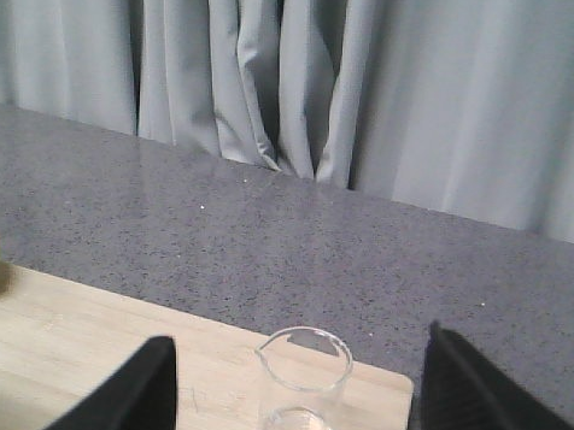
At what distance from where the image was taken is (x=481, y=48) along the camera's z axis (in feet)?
1.937

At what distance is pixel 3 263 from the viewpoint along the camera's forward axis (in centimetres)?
46.1

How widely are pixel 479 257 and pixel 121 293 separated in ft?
1.122

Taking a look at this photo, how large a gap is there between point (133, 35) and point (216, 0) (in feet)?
0.505

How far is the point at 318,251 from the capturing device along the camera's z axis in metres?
0.564

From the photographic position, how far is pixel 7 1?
79.1cm

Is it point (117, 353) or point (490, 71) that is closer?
point (117, 353)

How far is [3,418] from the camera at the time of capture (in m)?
0.331

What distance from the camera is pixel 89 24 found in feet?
2.405

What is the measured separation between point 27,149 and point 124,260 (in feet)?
0.888

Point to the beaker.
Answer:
[305,401]

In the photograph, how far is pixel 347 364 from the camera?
12.30 inches

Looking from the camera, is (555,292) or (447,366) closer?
(447,366)

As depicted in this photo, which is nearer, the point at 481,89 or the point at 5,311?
the point at 5,311

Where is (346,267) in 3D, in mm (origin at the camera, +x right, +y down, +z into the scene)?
(55, 49, 542)

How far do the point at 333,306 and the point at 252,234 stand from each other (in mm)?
131

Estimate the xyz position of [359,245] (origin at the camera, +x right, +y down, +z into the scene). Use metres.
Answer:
(0.073, 0.030, 0.583)

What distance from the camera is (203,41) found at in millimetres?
699
